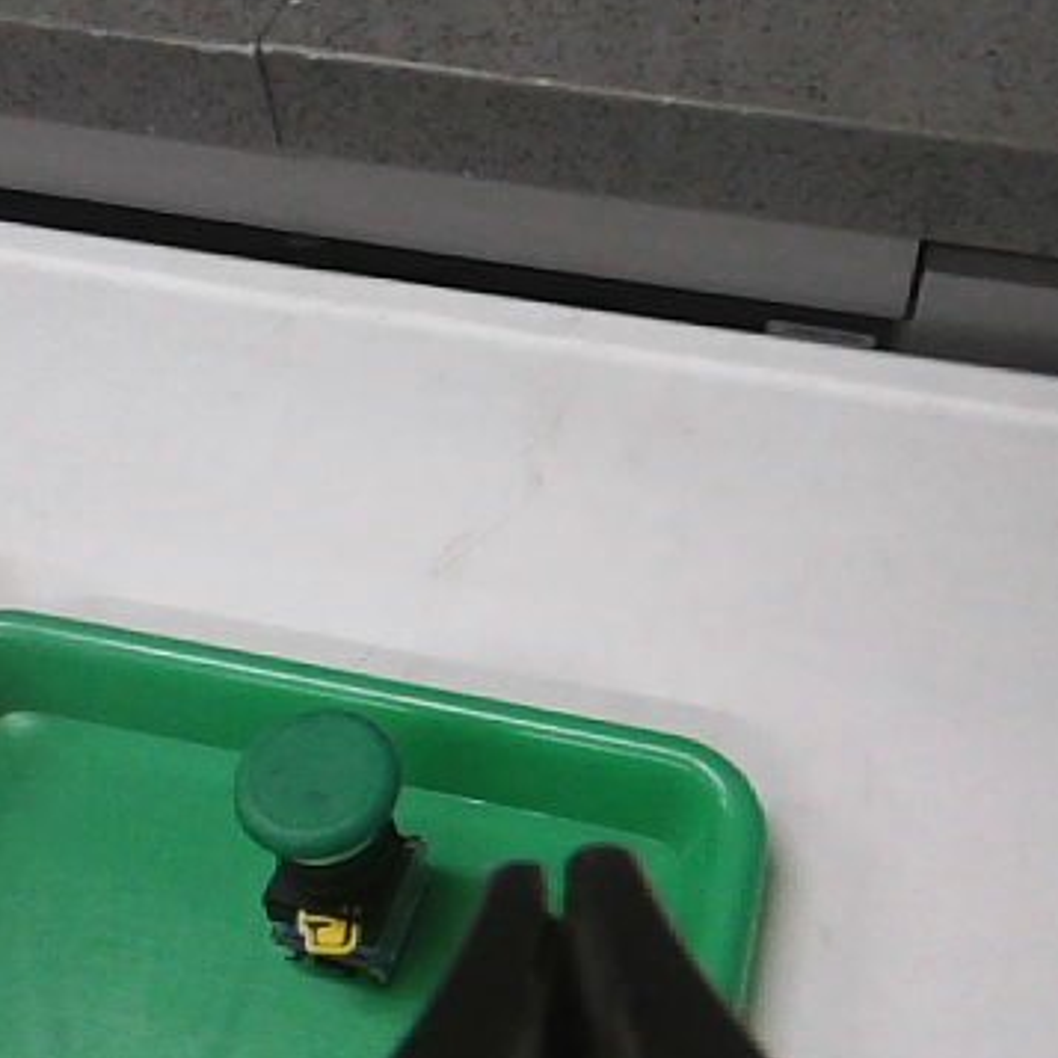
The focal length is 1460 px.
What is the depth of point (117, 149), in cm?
54.6
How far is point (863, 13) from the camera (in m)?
0.484
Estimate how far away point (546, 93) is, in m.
0.466
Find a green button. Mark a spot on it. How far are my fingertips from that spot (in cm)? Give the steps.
Where the fingertips would meet: pixel (585, 970), depth ≈ 11.7 cm
Green button: pixel (315, 789), depth ≈ 33.4 cm
Ahead = object depth − fingertip depth = 33.4 − 11.7 = 21.7 cm
Right of the fingertips ≈ -5.6 cm
Down from the fingertips ≈ 1.8 cm
Straight-line distance = √(ahead² + right² + down²) = √(21.7² + (-5.6)² + 1.8²) = 22.5 cm
